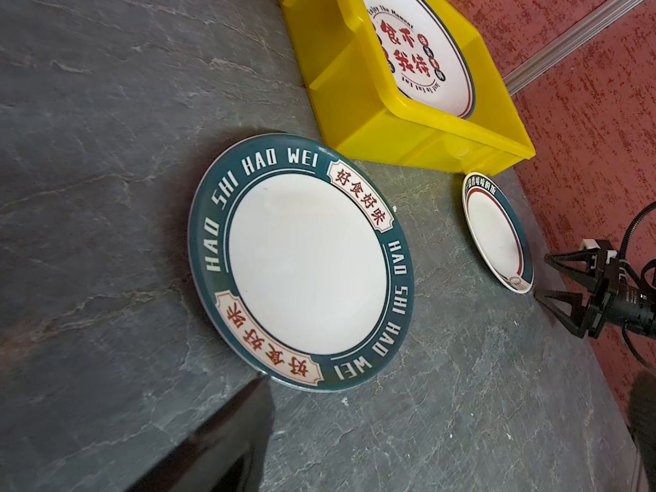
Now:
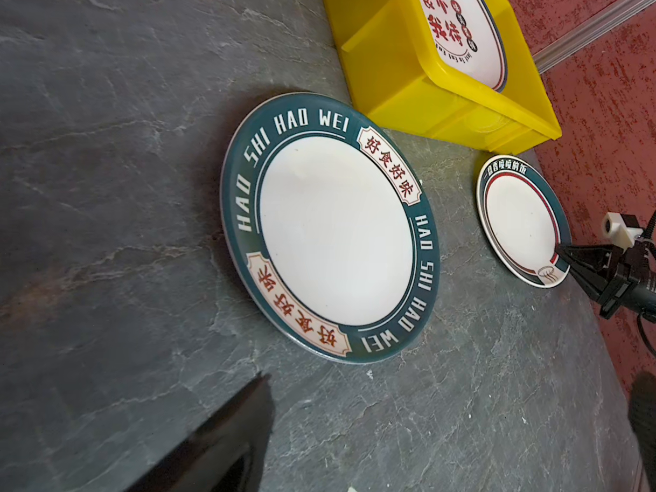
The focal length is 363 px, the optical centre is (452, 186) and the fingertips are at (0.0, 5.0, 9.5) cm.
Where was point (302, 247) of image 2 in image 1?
[272, 282]
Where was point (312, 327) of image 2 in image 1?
[283, 360]
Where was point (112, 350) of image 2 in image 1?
[83, 396]
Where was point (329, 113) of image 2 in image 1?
[298, 151]
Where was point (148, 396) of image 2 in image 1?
[119, 438]
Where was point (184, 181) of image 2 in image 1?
[154, 228]
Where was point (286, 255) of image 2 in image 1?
[256, 291]
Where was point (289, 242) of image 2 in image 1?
[259, 278]
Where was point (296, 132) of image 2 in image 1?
[265, 171]
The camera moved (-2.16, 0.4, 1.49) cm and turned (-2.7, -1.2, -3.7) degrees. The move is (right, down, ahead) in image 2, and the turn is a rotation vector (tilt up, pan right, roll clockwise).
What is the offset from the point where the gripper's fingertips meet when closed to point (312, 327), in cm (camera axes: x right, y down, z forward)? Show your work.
Match in image 1: (283, 360)
Lens distortion: small
Without the rotation = (283, 360) rotated by (2.7, 1.2, 3.7) degrees = (285, 327)
Disparity in x = 285 − 312 = -27 px
Pixels from centre = 285 − 452 = -167 px
Depth = (focal length × move right − pixels from centre × move ahead) ÷ disparity = (363 × (-2.16) − (-167) × 1.49) ÷ (-27) = (-784.08 − (-248.83)) ÷ (-27) = -535.25 ÷ (-27) = 19.8 cm
Right of the camera ≈ -7.6 cm
Down from the camera ≈ 7.2 cm
Offset = (right, down, depth) − fingertips = (-7.6, 7.2, 19.8) − (0.0, 5.0, 9.5) = (-7.6, 2.2, 10.3) cm
Between the fingers? no
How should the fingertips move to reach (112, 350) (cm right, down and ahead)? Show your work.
Match in image 1: (83, 396)
Lens distortion: small
Without the rotation = (83, 396) rotated by (2.7, 1.2, 3.7) degrees = (95, 347)
Disparity in x = 95 − 112 = -17 px
Pixels from centre = 95 − 452 = -357 px
Depth = (focal length × move right − pixels from centre × move ahead) ÷ disparity = (363 × (-2.16) − (-357) × 1.49) ÷ (-17) = (-784.08 − (-531.93)) ÷ (-17) = -252.15 ÷ (-17) = 14.8 cm
Right of the camera ≈ -13.9 cm
Down from the camera ≈ 6.2 cm
Offset = (right, down, depth) − fingertips = (-13.9, 6.2, 14.8) − (0.0, 5.0, 9.5) = (-13.9, 1.2, 5.3) cm
Between the fingers? no
